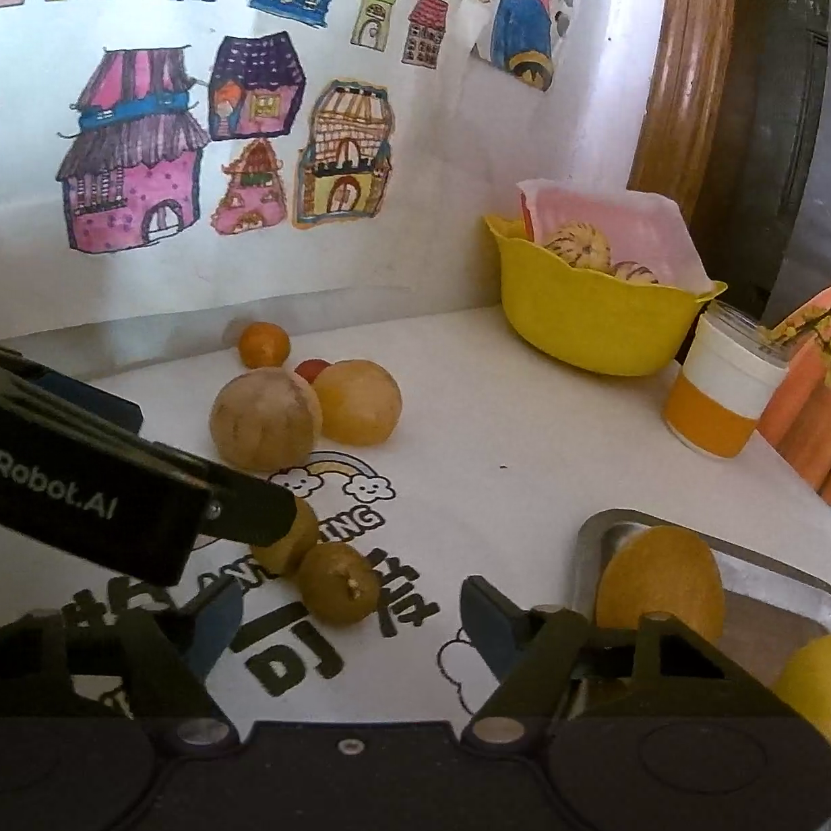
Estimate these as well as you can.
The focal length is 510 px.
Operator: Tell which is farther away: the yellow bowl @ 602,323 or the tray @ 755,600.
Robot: The yellow bowl.
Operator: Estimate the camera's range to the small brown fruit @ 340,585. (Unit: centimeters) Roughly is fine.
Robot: 16 centimeters, roughly.
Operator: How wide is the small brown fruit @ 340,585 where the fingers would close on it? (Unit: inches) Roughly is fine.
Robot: I'd say 1 inch.
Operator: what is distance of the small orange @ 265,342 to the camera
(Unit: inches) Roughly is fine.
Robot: It's about 12 inches away.
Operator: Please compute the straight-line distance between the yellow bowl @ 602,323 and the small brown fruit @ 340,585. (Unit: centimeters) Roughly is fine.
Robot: Roughly 29 centimeters.
